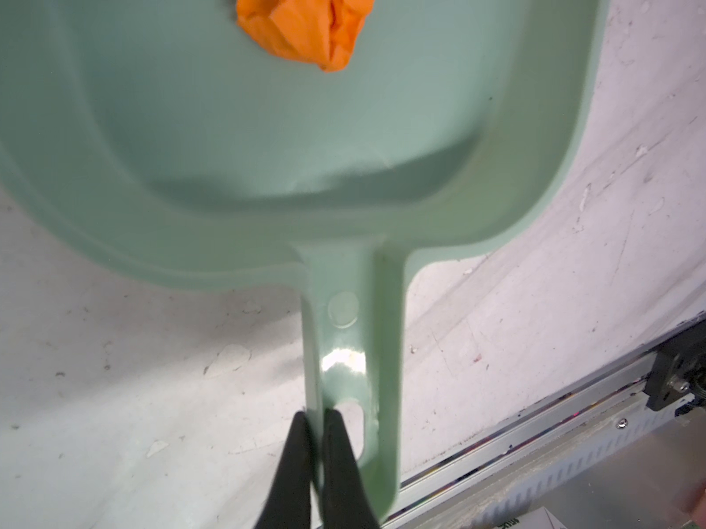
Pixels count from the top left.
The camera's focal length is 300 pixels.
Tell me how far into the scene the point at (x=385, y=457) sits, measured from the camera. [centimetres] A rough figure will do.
9 centimetres

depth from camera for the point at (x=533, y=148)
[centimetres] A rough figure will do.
10 centimetres

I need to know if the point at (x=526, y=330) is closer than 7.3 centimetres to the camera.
nope

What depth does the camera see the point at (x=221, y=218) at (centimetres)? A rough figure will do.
8 centimetres

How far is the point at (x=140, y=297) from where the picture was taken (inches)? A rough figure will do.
3 inches

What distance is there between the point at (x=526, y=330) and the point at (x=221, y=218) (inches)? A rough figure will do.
7 inches

